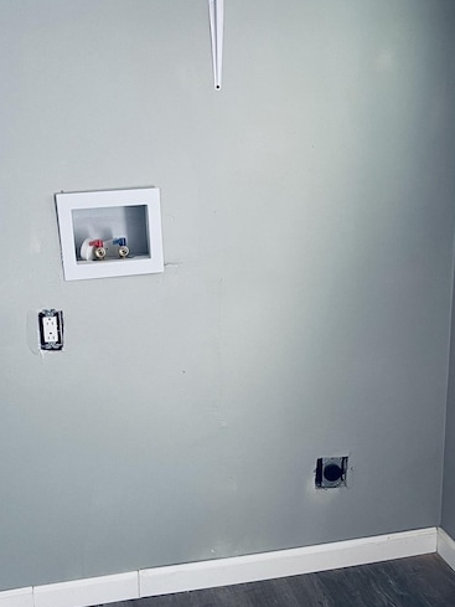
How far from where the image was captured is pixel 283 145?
7.60 ft

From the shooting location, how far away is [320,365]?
2503 mm

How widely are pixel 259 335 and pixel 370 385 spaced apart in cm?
42

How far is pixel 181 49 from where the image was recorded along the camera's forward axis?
218 centimetres

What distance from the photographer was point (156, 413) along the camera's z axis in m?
2.39

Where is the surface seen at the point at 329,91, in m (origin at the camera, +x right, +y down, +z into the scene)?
(0.30, -0.62, 2.31)

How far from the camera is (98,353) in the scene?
7.56 ft

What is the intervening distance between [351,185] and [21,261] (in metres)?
1.00

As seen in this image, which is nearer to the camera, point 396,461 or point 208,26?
point 208,26

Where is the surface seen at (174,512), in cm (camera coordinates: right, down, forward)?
(-17, 66, 248)

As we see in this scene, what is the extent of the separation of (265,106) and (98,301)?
2.42 ft

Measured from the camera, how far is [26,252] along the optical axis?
7.15 ft

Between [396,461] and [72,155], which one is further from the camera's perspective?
[396,461]

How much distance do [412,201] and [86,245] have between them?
101 centimetres

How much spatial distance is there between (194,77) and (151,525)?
1359mm

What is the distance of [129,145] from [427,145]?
916 mm

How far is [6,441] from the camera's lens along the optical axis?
228 cm

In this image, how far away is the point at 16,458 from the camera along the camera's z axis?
230 centimetres

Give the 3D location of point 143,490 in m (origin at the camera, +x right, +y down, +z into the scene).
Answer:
(-0.26, 0.58, 2.43)

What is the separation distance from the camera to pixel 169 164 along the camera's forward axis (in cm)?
223
